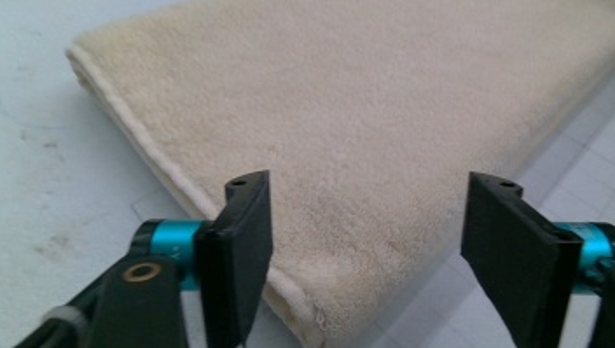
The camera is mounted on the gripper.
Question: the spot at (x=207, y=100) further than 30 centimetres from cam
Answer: no

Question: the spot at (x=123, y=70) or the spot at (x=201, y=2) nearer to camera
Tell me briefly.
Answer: The spot at (x=123, y=70), by the look of it.

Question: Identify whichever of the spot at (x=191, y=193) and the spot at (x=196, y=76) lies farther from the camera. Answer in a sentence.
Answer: I think the spot at (x=196, y=76).

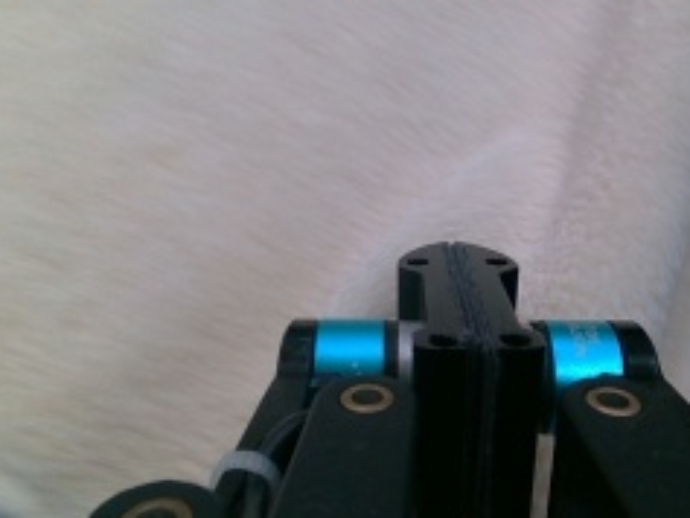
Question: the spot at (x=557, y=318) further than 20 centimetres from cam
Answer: no

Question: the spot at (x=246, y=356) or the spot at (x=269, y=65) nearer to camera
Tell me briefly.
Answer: The spot at (x=246, y=356), by the look of it.

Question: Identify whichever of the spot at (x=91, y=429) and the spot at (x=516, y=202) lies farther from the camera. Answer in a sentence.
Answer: I think the spot at (x=516, y=202).

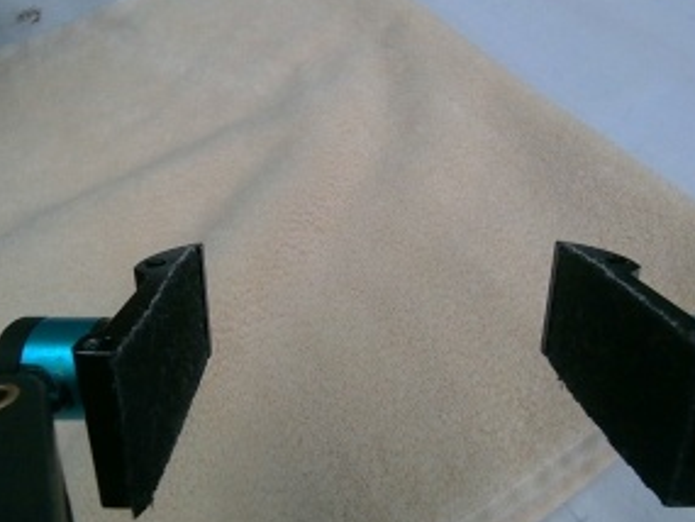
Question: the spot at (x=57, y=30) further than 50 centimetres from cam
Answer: no

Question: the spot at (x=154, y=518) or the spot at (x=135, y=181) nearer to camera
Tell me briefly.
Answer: The spot at (x=154, y=518), by the look of it.

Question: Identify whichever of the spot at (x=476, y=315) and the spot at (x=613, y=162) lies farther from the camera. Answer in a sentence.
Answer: I think the spot at (x=613, y=162).

